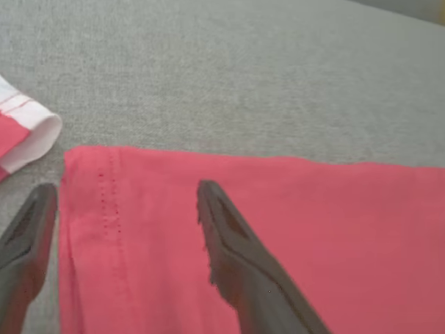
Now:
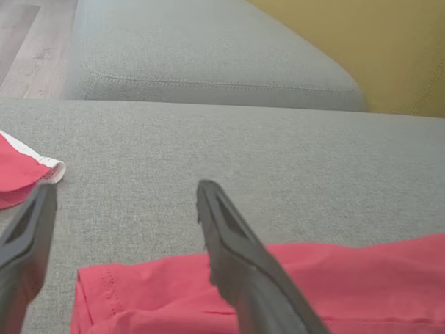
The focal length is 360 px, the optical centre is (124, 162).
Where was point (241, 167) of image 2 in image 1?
[368, 139]
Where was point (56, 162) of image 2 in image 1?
[40, 115]
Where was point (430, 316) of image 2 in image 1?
out of view
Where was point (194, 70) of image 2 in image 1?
out of view
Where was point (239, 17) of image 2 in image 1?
out of view
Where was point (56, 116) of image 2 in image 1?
out of view
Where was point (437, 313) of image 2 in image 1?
out of view
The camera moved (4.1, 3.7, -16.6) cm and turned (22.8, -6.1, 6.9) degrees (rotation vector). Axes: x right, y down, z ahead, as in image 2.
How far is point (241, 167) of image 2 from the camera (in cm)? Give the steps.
Match in image 1: (368, 139)
Lens distortion: small
With the camera's turn undone = (368, 139) rotated by (-22.8, 6.1, -6.9) degrees = (444, 254)
Shift in x = 444 - 241 = 203 px
Pixels from centre = 444 - 124 = 320 px
Depth = (focal length * move right - pixels from centre * move ahead) / shift = (360 * 4.1 - 320 * (-16.6)) / 203 = (1476 - (-5312)) / 203 = 6788 / 203 = 33.4 cm
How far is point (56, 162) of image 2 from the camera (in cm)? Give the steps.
Match in image 1: (40, 115)
Lens distortion: small
With the camera's turn undone = (40, 115) rotated by (-22.8, 6.1, -6.9) degrees = (82, 269)
Shift in y = 269 - 162 = 107 px
Pixels from centre = 269 - 162 = 107 px
Depth = (focal length * move down - pixels from centre * move ahead) / shift = (360 * 3.7 - 107 * (-16.6)) / 107 = (1332 - (-1776.2)) / 107 = 3108.2 / 107 = 29.0 cm
